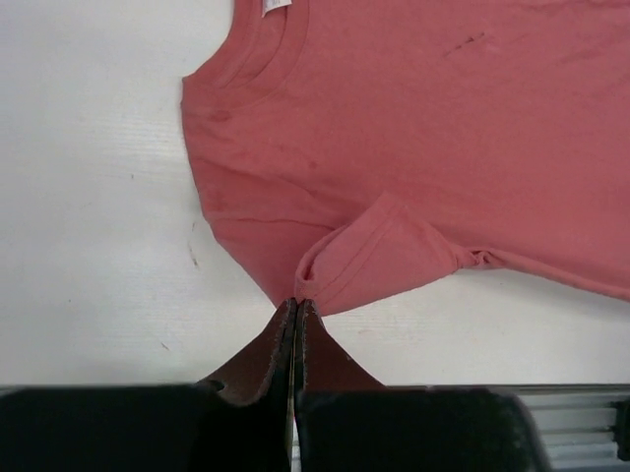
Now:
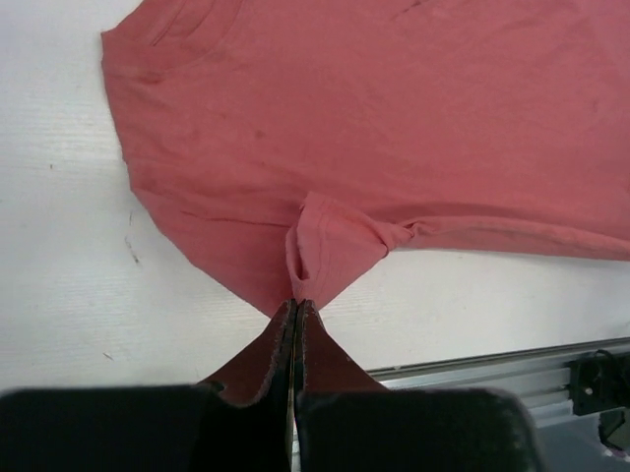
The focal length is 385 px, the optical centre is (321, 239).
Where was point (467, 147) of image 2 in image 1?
[513, 175]
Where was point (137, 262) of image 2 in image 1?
[196, 264]
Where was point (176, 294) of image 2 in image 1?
[227, 296]
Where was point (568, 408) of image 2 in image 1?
[612, 451]
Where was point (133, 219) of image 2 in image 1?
[195, 226]
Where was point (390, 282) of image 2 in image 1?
[427, 303]
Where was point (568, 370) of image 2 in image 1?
[614, 411]
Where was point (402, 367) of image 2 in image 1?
[433, 387]
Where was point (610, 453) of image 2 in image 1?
out of view
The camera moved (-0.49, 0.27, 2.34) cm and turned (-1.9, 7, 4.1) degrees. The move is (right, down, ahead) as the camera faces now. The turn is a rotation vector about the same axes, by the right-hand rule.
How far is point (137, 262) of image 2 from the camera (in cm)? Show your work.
Match in image 1: (196, 264)
Lens distortion: small
Without the rotation = (196, 264) rotated by (1.9, -7, -4.1) degrees = (144, 263)
Shift in x = 144 - 137 = 7 px, too small to triangulate
Depth ≈ 30.7 cm
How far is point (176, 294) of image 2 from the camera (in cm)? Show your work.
Match in image 1: (227, 296)
Lens distortion: small
Without the rotation = (227, 296) rotated by (1.9, -7, -4.1) degrees = (180, 293)
Shift in x = 180 - 176 = 4 px, too small to triangulate
Depth ≈ 32.0 cm
